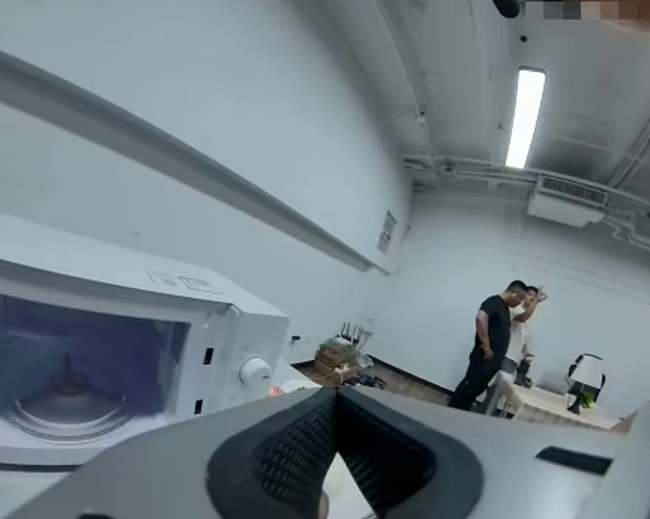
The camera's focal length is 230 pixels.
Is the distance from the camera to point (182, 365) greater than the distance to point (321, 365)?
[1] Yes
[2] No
2
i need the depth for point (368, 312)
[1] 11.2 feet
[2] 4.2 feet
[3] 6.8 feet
1
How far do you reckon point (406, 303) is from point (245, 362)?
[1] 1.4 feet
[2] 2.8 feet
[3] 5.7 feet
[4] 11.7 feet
4
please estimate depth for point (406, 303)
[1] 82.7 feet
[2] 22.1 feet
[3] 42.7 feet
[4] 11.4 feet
4
